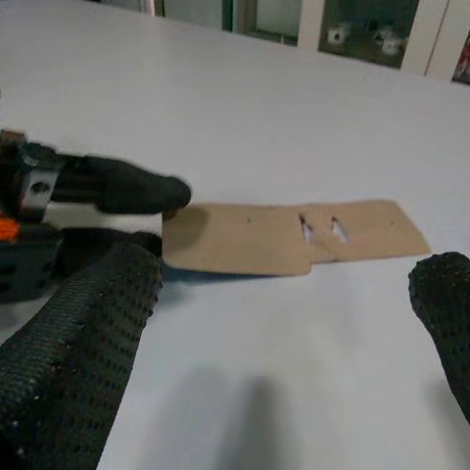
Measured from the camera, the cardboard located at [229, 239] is 22 cm away.
